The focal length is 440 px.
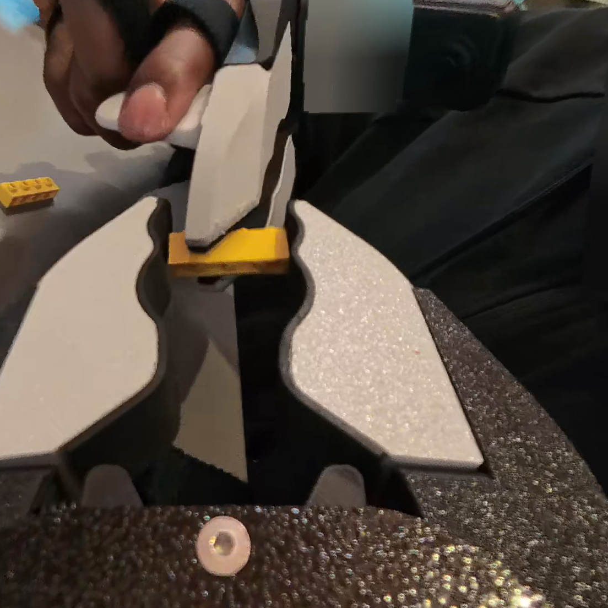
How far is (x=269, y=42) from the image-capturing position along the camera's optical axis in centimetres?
12.4

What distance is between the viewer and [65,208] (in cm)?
22.7

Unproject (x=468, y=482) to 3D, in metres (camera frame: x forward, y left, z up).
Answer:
(0.068, -0.020, -0.023)

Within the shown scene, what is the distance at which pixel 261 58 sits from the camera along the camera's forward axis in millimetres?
122

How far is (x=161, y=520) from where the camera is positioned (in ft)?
0.173

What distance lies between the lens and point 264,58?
121mm

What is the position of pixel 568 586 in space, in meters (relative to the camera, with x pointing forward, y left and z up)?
(0.060, -0.028, -0.030)

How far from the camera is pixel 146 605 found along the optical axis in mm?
47

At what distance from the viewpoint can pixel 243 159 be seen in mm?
116

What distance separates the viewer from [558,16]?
28.9cm

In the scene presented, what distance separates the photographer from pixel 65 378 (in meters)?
0.068

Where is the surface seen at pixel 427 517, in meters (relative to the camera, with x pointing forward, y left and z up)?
(0.063, -0.014, -0.025)
